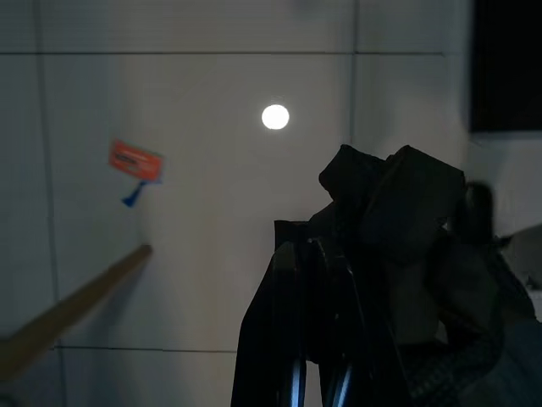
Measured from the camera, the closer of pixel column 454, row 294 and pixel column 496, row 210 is pixel column 454, row 294.
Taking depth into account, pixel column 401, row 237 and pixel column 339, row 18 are 65.9 cm apart.
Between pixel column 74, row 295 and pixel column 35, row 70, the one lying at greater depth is pixel column 35, row 70.
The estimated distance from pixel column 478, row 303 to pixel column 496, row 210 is 68.4 cm.
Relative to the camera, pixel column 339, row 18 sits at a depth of 65.0 cm.
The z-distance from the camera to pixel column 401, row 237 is 10.5 cm.
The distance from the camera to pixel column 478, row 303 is 10.1 cm.
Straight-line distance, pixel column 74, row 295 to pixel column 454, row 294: 51.5 cm.
